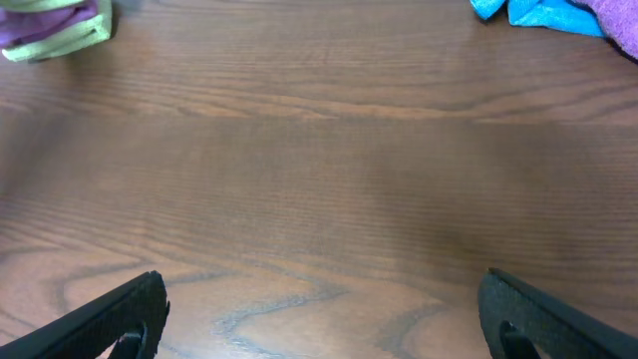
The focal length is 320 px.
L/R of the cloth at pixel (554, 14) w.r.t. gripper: right
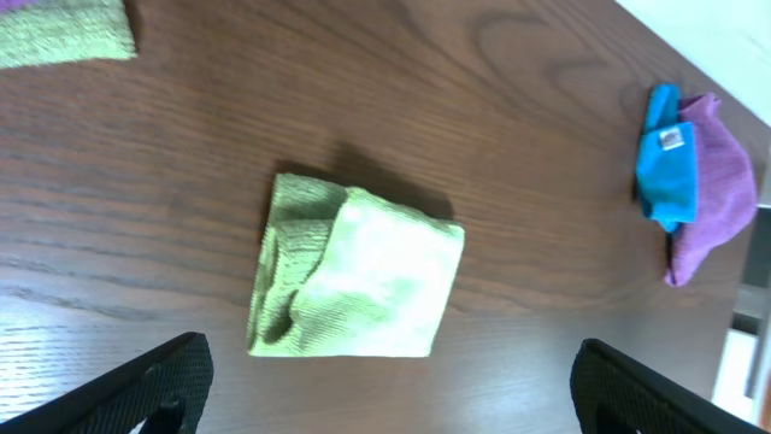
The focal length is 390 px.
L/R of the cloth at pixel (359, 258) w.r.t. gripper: left
